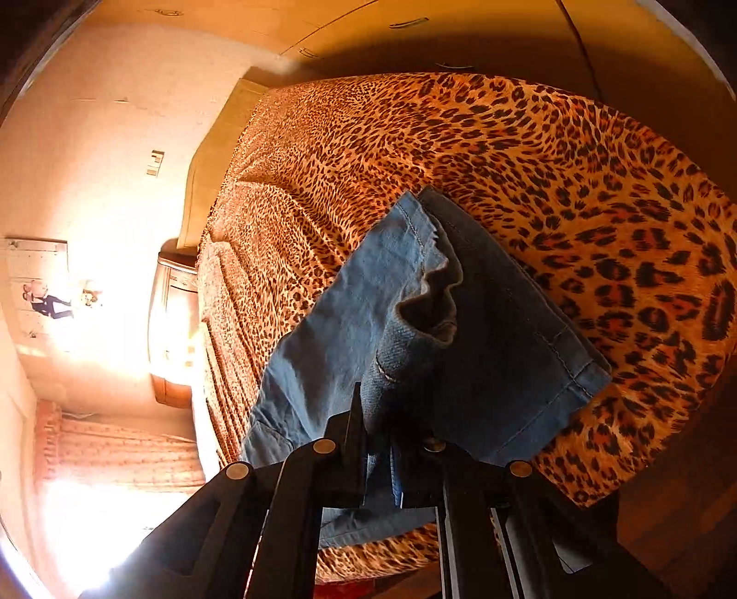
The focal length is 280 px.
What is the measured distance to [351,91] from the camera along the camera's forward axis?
1.444ft

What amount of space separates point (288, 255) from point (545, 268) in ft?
1.407

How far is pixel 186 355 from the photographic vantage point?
207.7 cm

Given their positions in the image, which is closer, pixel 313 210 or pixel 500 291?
pixel 500 291

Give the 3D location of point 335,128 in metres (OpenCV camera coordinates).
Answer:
(-0.076, -0.358, 0.452)

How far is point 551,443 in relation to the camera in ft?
0.541

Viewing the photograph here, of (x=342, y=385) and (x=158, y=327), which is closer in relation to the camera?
(x=342, y=385)

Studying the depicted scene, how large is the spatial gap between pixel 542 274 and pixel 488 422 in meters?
0.117

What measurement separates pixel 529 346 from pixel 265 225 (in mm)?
628

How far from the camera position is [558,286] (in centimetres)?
17.1

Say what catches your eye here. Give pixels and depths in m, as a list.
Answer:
- pants [502, 350]: 0.189 m
- bedside cabinet [172, 322]: 1.844 m
- cover [552, 184]: 0.177 m

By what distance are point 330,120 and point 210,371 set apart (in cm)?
95.1

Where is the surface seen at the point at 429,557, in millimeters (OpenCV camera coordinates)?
(59, 261, 220)

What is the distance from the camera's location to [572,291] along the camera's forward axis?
0.162m

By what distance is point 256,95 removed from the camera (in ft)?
4.092

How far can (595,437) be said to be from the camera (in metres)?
0.138

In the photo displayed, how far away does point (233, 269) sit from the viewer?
2.604 feet

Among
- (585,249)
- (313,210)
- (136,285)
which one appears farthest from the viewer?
(136,285)
